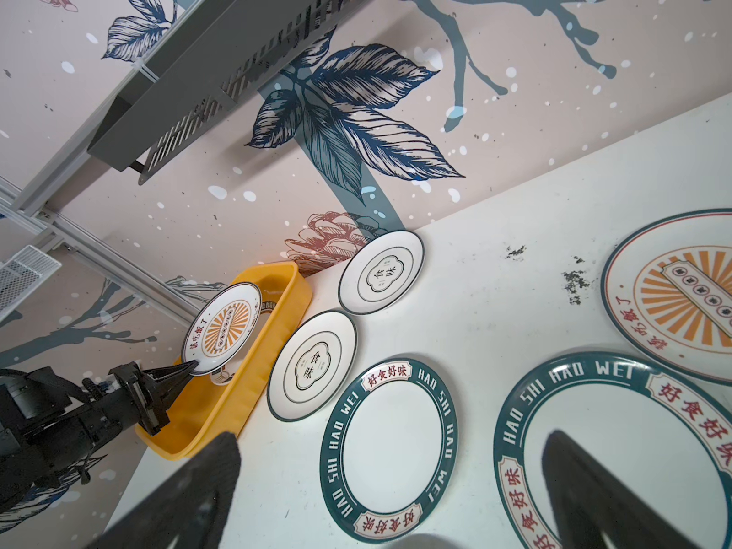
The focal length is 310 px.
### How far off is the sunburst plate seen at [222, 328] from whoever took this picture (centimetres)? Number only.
63.0

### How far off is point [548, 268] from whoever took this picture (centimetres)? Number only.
37.8

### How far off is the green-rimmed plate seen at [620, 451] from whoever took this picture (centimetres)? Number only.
23.7

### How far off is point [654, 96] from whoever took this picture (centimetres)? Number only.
40.0

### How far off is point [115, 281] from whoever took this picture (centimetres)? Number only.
77.4

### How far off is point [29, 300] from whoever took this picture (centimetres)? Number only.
65.4

